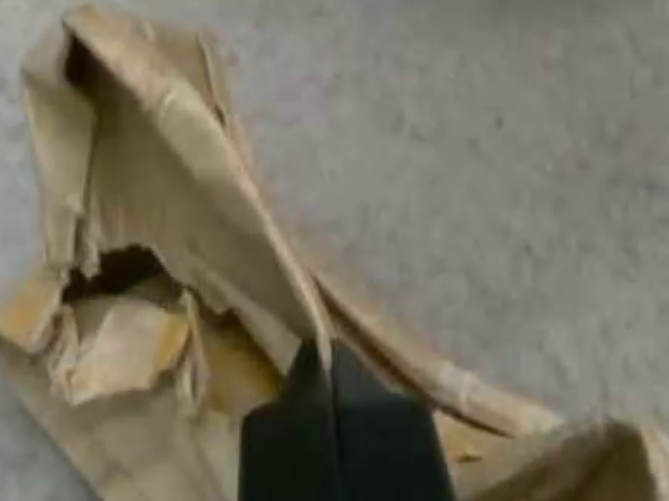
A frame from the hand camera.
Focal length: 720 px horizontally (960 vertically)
How far is point 86,245 from me, looking through this camera in centimeters? Round it.
Answer: ~14 cm.
Is point 359,481 nearer than 20 cm to the camera or not?
Answer: Yes.
Estimate depth: point 579,241. I need it in centimeters. Round it.
Answer: ~20 cm.
Which one is farther, camera-wise: point 15,495 or point 351,281?
Answer: Point 351,281.
Is point 392,241 at less than 10 cm from the camera?
Answer: No.
Range to point 540,385 in centimeters? Round it.
Answer: ~17 cm.
How far apart, point to point, are point 15,495 and point 359,481 in centimeters? Round it.
Answer: ~8 cm.
